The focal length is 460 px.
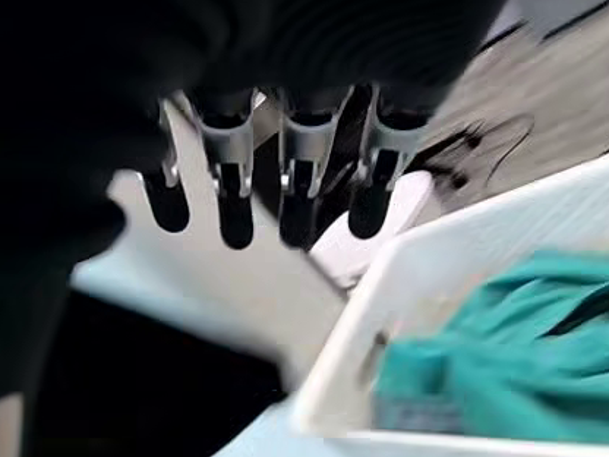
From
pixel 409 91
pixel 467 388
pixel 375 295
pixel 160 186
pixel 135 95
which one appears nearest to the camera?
pixel 135 95

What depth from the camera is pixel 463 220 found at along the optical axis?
0.438 m

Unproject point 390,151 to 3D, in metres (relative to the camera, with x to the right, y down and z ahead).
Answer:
(0.024, -0.021, 0.140)

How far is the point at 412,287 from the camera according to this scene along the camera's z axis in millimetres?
478

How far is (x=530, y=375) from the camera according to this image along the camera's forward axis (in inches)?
11.97

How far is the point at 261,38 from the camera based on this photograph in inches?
3.04

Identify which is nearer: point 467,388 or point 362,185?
point 362,185

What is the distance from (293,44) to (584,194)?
36.2 centimetres

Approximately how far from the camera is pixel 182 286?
1.152 feet

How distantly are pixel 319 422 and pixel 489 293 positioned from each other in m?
0.173

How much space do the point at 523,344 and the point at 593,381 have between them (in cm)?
4.7

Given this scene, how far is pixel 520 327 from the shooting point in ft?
1.156

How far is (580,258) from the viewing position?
38.7cm

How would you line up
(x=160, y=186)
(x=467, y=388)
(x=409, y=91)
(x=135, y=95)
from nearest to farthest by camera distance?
(x=135, y=95), (x=409, y=91), (x=160, y=186), (x=467, y=388)

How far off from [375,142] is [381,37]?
58mm

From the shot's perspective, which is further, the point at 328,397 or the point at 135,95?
the point at 328,397

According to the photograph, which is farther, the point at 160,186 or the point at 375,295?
the point at 375,295

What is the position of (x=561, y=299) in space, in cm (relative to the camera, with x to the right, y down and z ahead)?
(18.6, 5.4, 35.7)

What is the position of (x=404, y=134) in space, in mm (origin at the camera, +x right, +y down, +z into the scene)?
(26, -25, 132)

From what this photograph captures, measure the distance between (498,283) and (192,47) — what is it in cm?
37.7

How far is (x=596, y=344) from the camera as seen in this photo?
311 mm

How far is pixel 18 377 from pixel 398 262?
41.3cm

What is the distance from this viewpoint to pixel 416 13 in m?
0.079
